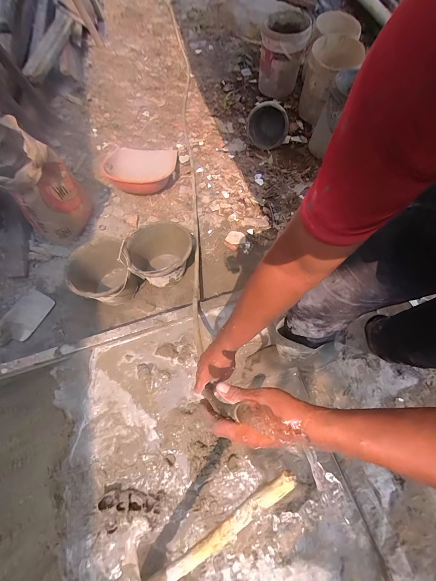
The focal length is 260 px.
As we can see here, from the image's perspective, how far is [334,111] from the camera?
146.9 centimetres

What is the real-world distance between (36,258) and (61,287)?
199 millimetres

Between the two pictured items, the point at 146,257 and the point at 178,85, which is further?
the point at 178,85

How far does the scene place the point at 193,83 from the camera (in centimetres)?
198.2

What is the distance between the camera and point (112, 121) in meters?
1.709

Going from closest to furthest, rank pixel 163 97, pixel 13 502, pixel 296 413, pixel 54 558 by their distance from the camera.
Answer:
1. pixel 296 413
2. pixel 54 558
3. pixel 13 502
4. pixel 163 97

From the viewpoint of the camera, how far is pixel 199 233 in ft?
4.646

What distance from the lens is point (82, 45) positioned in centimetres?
195.0

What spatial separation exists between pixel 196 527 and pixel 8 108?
6.934ft

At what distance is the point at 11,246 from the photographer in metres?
1.289

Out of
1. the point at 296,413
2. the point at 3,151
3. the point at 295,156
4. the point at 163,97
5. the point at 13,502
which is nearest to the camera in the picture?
the point at 296,413

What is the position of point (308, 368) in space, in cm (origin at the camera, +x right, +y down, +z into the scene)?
(36.9, 31.9, 105.4)

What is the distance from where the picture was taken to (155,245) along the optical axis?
48.57 inches

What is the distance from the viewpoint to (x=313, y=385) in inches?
41.06

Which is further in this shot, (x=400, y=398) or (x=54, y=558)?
(x=400, y=398)

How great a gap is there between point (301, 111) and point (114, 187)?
4.676 ft

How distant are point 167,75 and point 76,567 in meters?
2.800

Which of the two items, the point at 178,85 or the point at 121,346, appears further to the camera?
the point at 178,85

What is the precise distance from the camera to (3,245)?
127.1 centimetres

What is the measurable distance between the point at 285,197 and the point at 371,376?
3.432 ft

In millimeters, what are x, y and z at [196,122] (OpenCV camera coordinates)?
(-148, -1163, 1791)

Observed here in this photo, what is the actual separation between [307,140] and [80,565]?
235.9 cm

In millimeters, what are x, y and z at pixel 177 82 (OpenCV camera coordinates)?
(-307, -1597, 1978)
